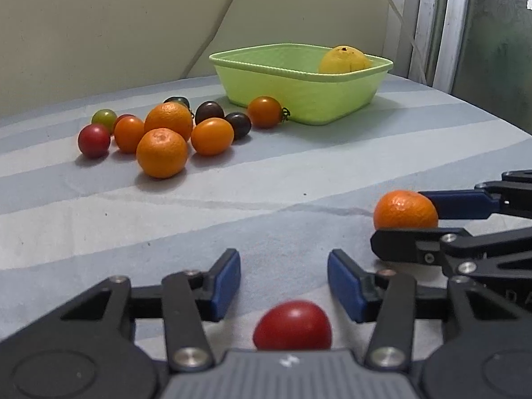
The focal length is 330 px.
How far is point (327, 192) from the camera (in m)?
0.226
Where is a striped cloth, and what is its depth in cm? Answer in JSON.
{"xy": [25, 223], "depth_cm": 17.3}
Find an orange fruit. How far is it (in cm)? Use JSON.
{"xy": [162, 150], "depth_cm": 21.4}
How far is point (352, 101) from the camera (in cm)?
33.2
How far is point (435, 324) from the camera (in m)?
0.135
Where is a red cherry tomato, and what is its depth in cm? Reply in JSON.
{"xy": [95, 138], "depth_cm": 24.0}
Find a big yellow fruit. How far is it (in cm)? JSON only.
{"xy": [344, 59], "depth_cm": 36.1}
